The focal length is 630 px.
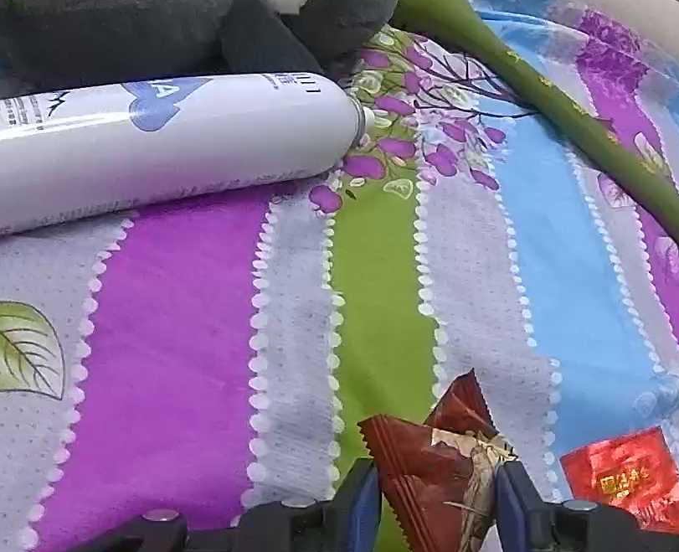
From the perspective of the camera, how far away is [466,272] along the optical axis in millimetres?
325

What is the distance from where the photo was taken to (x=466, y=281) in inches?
12.61

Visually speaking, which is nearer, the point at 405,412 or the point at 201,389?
the point at 201,389

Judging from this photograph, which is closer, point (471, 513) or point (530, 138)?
point (471, 513)

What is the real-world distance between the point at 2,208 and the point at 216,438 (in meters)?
0.132

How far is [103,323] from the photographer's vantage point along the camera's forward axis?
0.227m

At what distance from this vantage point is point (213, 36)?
0.340 meters

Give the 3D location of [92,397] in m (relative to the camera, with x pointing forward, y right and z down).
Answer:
(0.205, -0.087, 0.040)

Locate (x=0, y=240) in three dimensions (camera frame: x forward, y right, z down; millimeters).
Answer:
(243, -148, -18)

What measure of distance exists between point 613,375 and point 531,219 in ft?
0.416

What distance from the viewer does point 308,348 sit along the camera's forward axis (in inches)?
9.50

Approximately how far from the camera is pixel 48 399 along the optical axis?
0.657 feet

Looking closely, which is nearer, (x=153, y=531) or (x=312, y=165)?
(x=153, y=531)

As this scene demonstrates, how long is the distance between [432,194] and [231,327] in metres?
0.168

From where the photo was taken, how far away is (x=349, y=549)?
99 millimetres

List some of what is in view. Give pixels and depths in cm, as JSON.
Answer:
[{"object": "dark brown crinkled snack packet", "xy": [442, 487], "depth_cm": 14.4}, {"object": "long green plush stick", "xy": [609, 140], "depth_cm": 45.1}]

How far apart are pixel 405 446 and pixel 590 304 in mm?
221

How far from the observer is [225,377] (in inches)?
8.69
